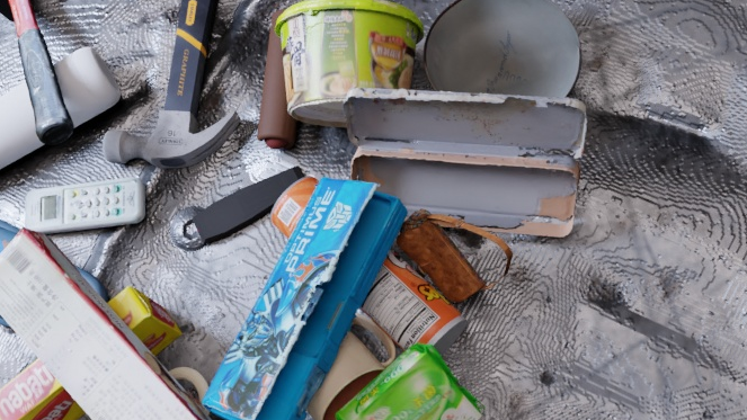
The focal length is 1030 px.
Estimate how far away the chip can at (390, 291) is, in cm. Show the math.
Edge pixels: (285, 190), (448, 347)
Physical size across the line of sight ≈ 21.9 cm
Apparent size = √((448 - 285)² + (347 - 190)²) = 226 px
Distance = focal length · physical size / apparent size = 1030 · 21.9 / 226 = 99.8 cm
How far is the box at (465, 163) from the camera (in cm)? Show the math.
Edge pixels: (346, 129), (585, 145)
Physical size across the line of sight ≈ 22.2 cm
Apparent size = √((585 - 346)² + (145 - 129)²) = 240 px
Distance = focal length · physical size / apparent size = 1030 · 22.2 / 240 = 95.3 cm
